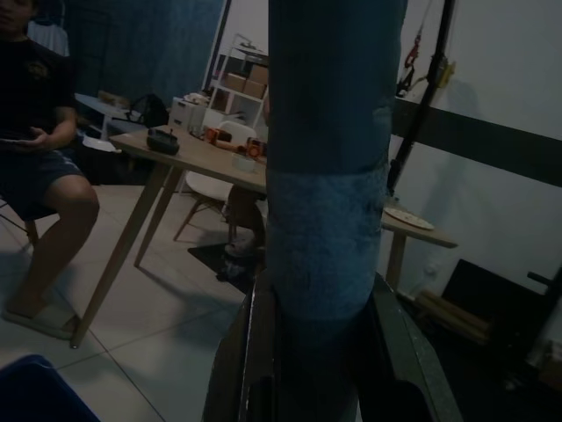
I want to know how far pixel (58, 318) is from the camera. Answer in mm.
1122 mm
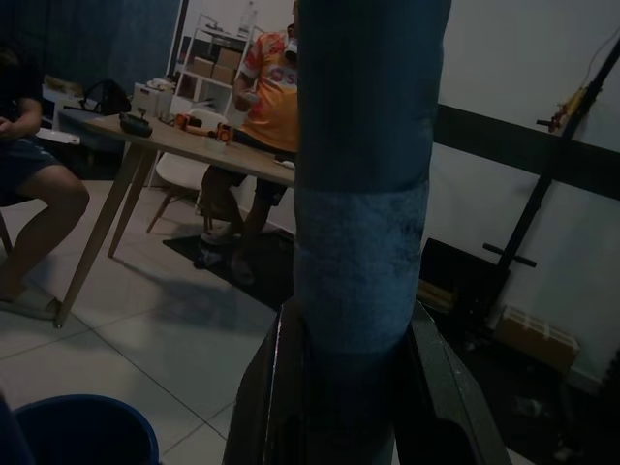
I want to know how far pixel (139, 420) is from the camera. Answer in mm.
717 mm
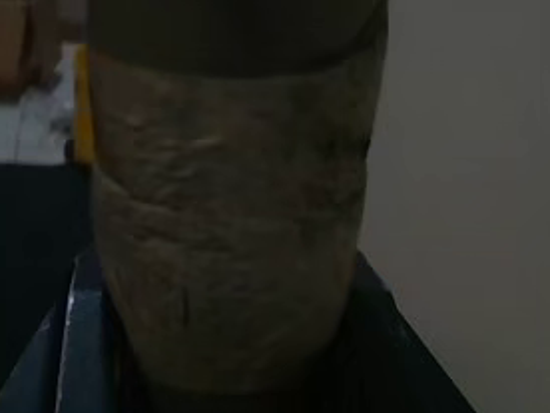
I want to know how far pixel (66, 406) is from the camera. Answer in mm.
71 mm
